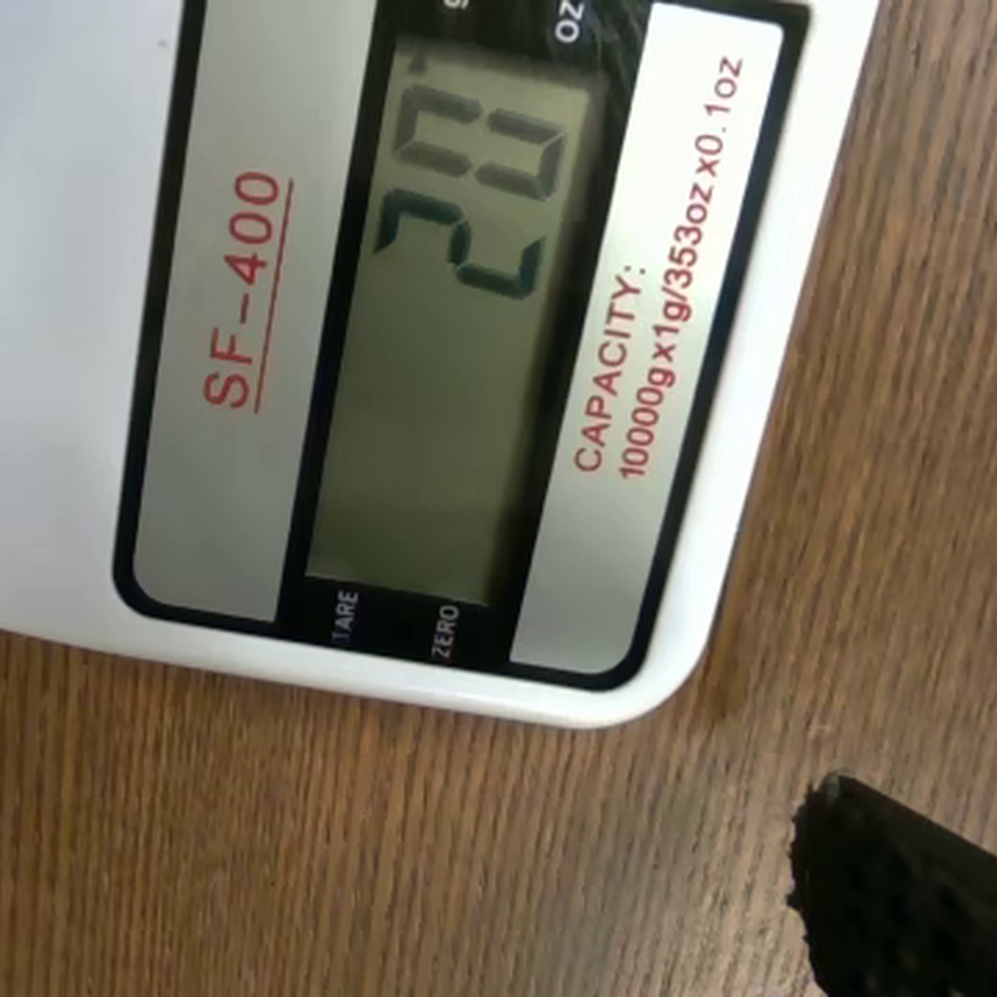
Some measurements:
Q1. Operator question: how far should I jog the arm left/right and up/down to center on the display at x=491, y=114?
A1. 10 millimetres to the right, 68 millimetres up

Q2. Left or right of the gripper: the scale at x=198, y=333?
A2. left

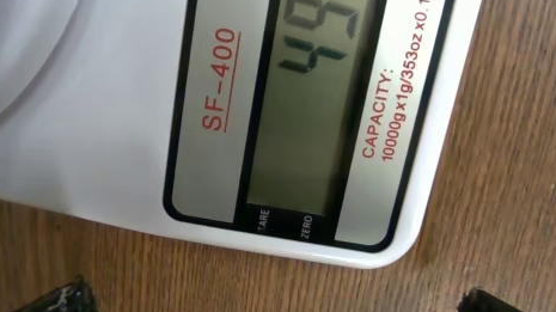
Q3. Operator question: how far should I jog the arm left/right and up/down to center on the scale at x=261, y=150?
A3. 4 millimetres to the left, 37 millimetres up

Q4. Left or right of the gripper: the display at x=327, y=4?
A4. right

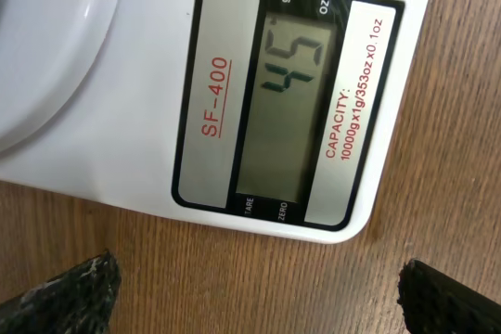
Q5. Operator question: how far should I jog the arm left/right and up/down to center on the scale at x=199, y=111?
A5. 18 millimetres to the left, 48 millimetres up

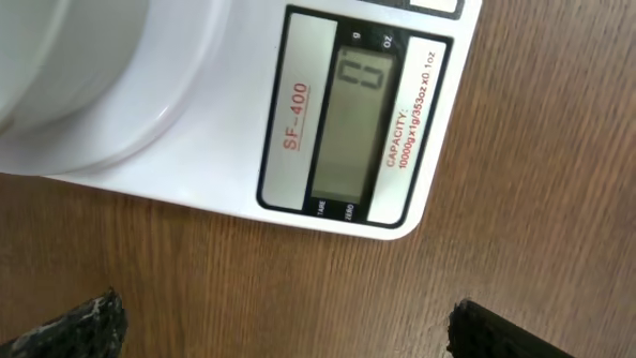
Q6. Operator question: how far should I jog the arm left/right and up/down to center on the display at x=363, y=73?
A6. 24 millimetres to the right, 57 millimetres up

